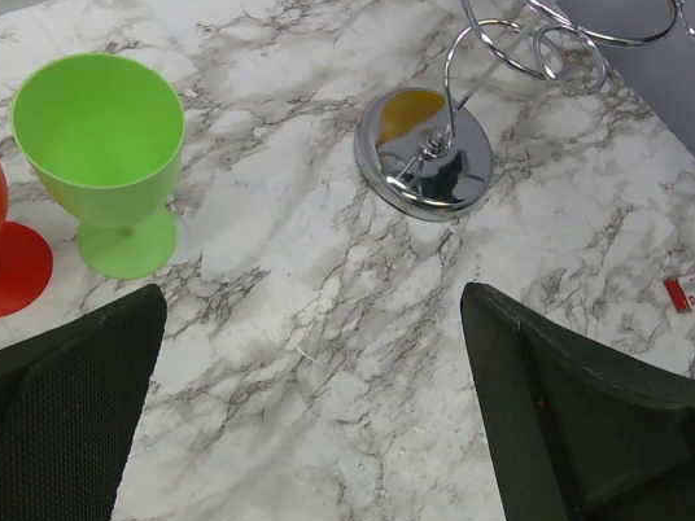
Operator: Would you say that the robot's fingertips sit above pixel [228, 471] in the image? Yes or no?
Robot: yes
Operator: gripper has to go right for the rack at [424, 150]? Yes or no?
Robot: yes
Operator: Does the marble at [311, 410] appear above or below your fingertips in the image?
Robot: below
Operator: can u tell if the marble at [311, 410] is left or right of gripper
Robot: left
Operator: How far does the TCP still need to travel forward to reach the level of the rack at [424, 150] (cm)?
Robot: 29.8 cm
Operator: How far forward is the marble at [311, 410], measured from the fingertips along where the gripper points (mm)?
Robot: 67 mm
